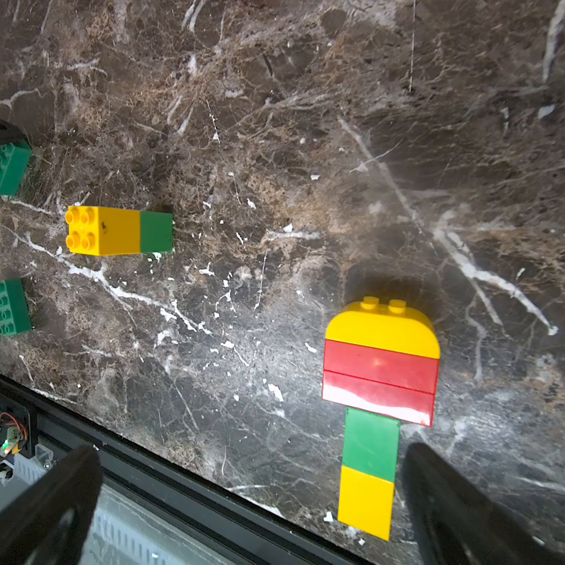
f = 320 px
Query: left or right to line up w/ the yellow brick at (367, 493)?
Result: Right.
Query: left or right to line up w/ the green brick at (370, 430)?
Result: Right.
Query: What's the along-axis gap between the gripper tips and the yellow brick at (367, 493) in inches?
Result: 2.4 in.
Query: How far does the arm still need to advance before the fingertips are even with the green brick at (370, 430) in inches?
Result: 3.0 in.
